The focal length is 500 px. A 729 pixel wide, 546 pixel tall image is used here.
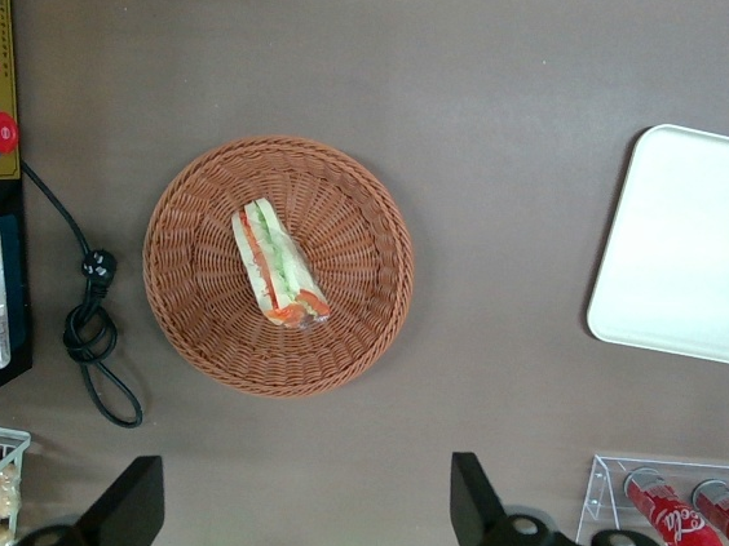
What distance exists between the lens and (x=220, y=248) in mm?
586

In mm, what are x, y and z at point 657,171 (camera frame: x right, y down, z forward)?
(341, -119, 570)

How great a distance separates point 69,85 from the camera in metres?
0.558

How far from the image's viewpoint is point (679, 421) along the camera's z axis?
64.2 cm

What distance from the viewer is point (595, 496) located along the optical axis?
2.186 ft

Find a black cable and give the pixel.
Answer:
(88,325)

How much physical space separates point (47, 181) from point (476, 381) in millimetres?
563

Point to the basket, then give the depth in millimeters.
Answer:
[361,325], 589 millimeters

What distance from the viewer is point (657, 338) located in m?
0.614

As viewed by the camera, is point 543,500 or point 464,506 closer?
point 464,506

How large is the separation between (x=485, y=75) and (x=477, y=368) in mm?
349

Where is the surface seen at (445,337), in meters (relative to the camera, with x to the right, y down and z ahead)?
(0.100, 0.080, 0.619)

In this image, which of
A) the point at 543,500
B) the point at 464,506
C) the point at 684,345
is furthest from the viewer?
the point at 543,500

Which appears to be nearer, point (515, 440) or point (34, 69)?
point (34, 69)

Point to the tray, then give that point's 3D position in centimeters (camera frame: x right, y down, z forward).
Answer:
(703, 248), at (40.9, -3.0, 58.9)

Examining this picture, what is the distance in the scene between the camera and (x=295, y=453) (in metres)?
0.655

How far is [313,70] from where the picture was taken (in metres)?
0.552

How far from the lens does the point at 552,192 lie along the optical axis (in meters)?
0.579

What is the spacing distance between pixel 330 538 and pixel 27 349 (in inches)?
17.85

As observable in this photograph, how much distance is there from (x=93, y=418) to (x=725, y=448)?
82.4 centimetres
